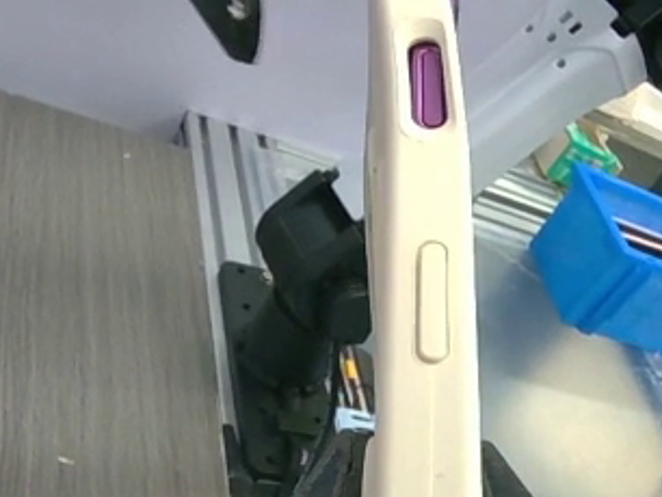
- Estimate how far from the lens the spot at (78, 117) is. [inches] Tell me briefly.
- About 29.2 inches from the camera.
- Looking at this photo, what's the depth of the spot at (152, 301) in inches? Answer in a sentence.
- It's roughly 24.2 inches from the lens.
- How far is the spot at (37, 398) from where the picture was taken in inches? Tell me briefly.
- 20.0 inches, roughly.
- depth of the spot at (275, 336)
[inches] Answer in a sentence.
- That's 22.4 inches.
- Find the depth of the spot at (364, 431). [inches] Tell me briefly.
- Estimated at 24.1 inches.
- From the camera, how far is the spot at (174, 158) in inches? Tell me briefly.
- About 30.0 inches from the camera.
